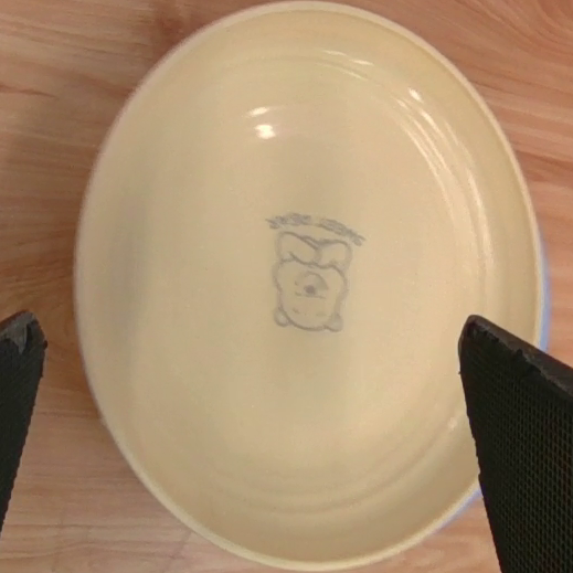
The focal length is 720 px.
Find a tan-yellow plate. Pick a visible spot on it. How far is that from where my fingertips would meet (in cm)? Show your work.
Where the fingertips would meet: pixel (249, 330), depth ≈ 14.9 cm
Tan-yellow plate: pixel (309, 224), depth ≈ 28.8 cm
Forward = object depth - fingertip depth = 28.8 - 14.9 = 13.9 cm
Right of the fingertips ≈ 2.4 cm
Down from the fingertips ≈ -2.5 cm
Distance = √(forward² + right² + down²) = √(13.9² + 2.4² + (-2.5)²) = 14.3 cm
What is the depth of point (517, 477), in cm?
11.6
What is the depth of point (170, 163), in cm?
26.4
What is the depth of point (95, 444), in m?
0.267
